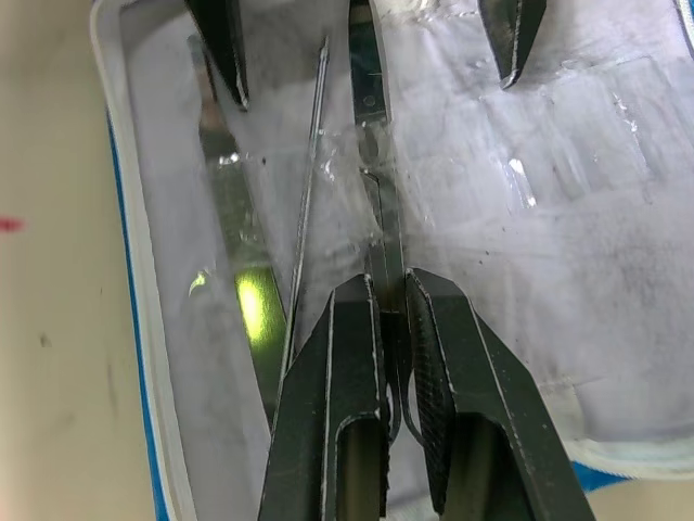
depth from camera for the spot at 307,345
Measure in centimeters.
7.1 centimeters
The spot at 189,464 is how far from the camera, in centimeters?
9.7 centimeters
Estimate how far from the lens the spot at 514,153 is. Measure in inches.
4.5 inches
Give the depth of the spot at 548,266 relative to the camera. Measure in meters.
0.107 meters
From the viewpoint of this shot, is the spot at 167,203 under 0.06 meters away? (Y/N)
N
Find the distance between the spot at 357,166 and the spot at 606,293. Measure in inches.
2.8 inches
